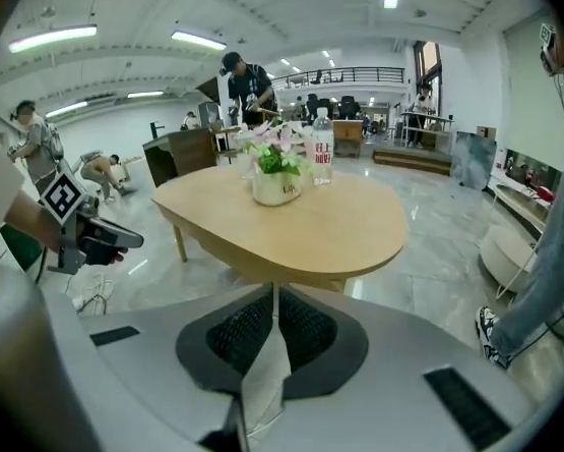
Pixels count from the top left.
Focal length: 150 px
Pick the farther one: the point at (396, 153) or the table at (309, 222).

The point at (396, 153).

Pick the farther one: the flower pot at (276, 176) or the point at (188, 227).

The point at (188, 227).

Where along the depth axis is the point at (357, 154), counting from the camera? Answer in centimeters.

282.6 centimeters.

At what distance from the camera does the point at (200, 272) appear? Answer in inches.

30.2 inches.

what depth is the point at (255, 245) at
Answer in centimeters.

25.1 centimeters.

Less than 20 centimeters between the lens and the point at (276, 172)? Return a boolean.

False

